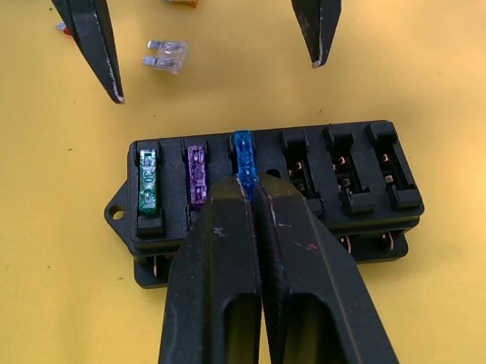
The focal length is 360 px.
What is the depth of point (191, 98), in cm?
15.9
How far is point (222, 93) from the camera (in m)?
0.162
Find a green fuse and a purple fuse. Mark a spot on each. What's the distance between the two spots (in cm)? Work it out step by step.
Green fuse: pixel (147, 166), depth ≈ 11.3 cm
Purple fuse: pixel (195, 152), depth ≈ 11.6 cm
Gap across the image ≈ 1.6 cm
Depth gap = 11.6 − 11.3 = 0.3 cm
Total distance = √(gap across the image² + depth gap²) = √(1.6² + 0.3²) = 1.6 cm
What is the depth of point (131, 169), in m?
0.116
